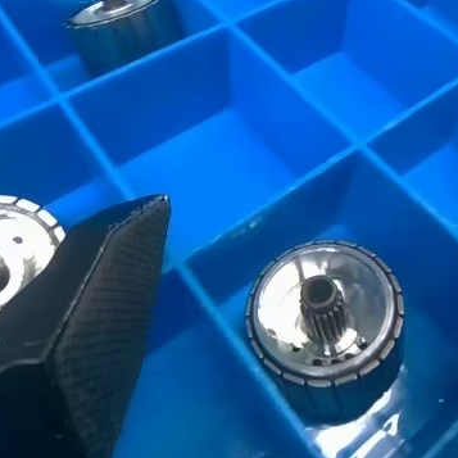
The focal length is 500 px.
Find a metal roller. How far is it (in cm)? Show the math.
Pixel: (322, 325)
Opposite edges: (282, 255), (380, 393)
Apparent size = √((380 − 282)² + (393 − 255)²) = 169 px
Real size ≈ 3.9 cm
Distance = focal length × real size ÷ apparent size = 500 × 3.9 ÷ 169 = 11.5 cm
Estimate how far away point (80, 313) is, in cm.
6.3
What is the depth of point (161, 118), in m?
0.16
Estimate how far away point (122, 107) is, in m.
0.14
